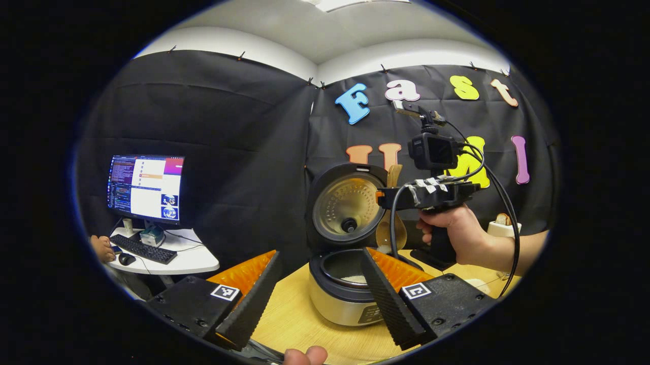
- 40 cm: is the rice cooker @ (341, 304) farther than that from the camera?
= No.
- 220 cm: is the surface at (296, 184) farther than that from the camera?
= No.
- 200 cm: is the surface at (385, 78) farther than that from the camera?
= No.
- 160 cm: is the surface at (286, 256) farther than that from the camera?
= No.
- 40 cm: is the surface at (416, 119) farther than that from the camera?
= Yes.
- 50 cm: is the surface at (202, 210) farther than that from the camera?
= Yes.
